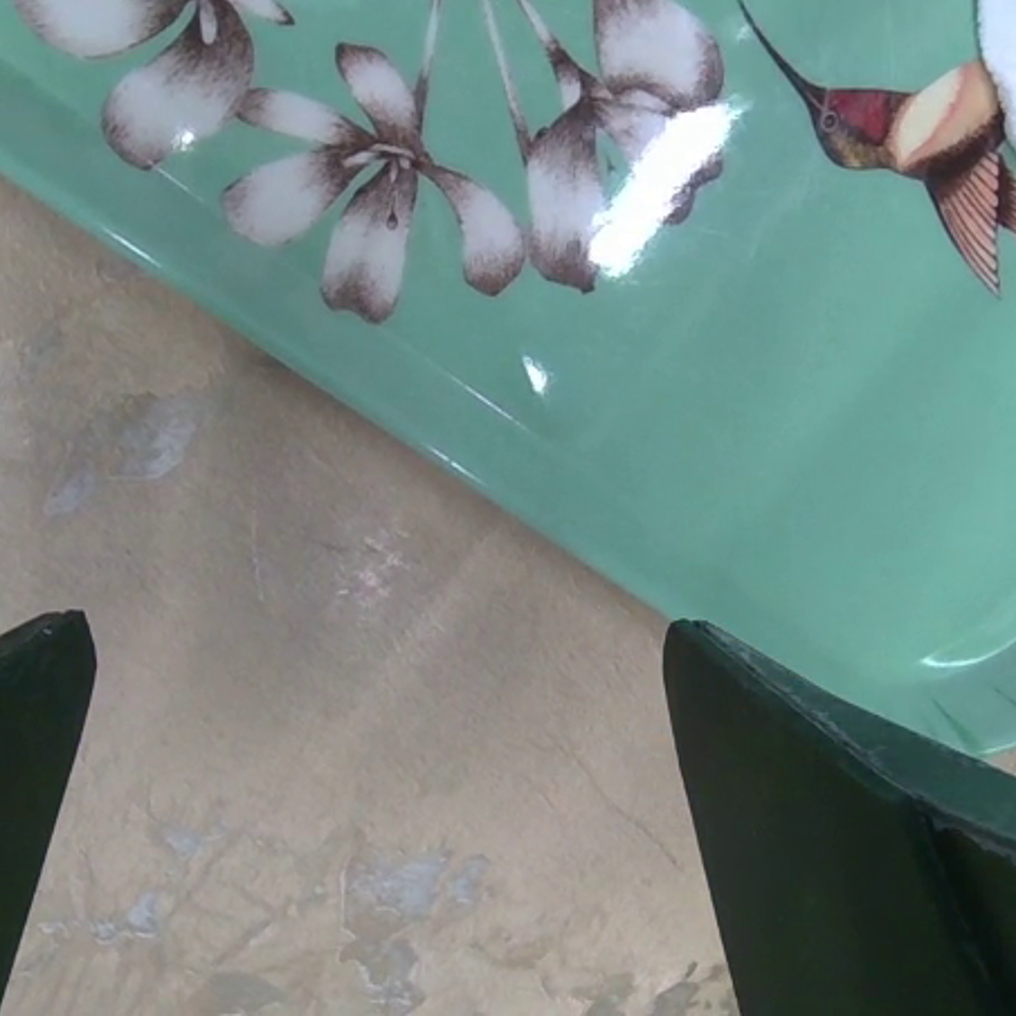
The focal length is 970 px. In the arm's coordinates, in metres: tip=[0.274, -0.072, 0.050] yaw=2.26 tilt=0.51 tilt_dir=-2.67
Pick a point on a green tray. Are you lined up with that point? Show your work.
Green tray: at (924, 475)
Spot straight below the gripper: (355, 536)
Error right in the image ≈ 0.121 m
Error up in the image ≈ 0.008 m
Image right, in the arm's axes = (cos(yaw), sin(yaw)) = (cos(2.26), sin(2.26)) = (-0.636, 0.772)
Image up, in the arm's axes = (-sin(yaw), cos(yaw)) = (-0.772, -0.636)
Move = error right × image right + error up × image up = 0.121 × (-0.636, 0.772) + 0.008 × (-0.772, -0.636) = (-0.083, 0.088) m
Target = tip + move = (0.274, -0.072) + (-0.083, 0.088) = (0.191, 0.016) m
Distance to move = √((-0.083)² + 0.088²) = 0.121 m
Lined up (within 0.02 m)? 0.121 ≥ 0.02, so no
